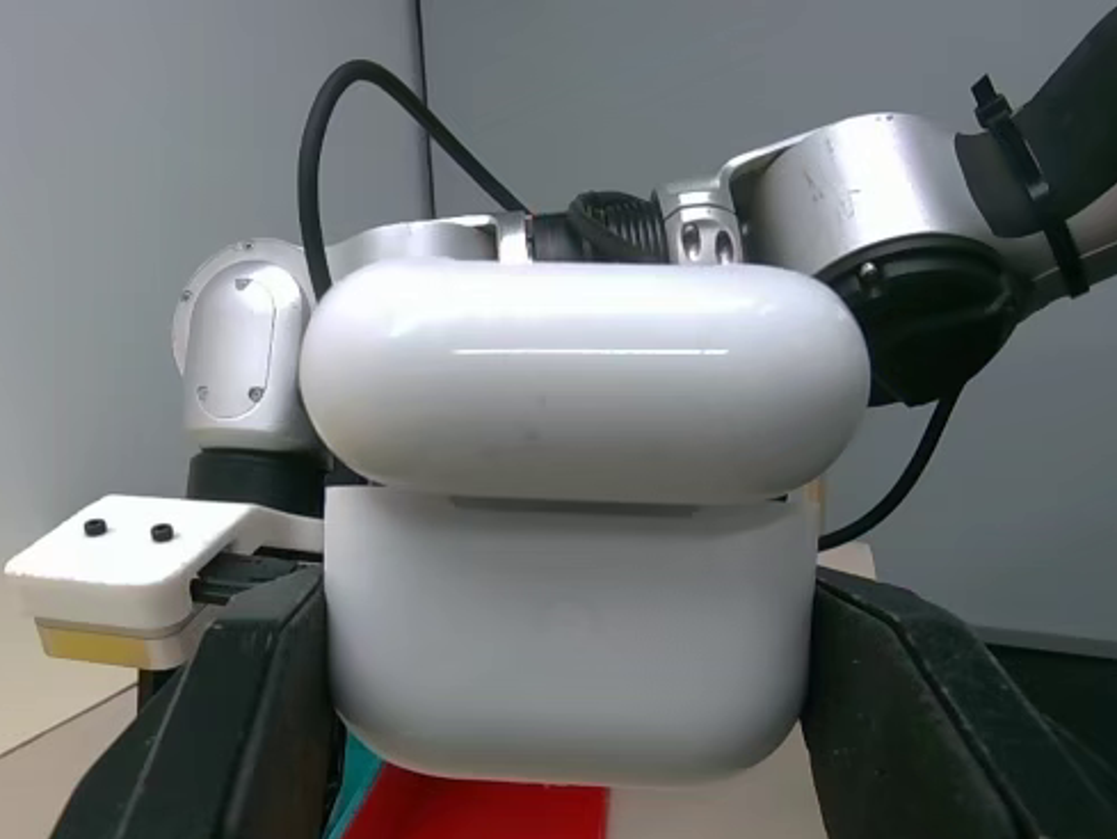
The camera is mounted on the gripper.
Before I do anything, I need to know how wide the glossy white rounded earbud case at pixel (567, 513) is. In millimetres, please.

48 mm

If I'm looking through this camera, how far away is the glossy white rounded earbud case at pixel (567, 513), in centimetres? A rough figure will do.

9 cm

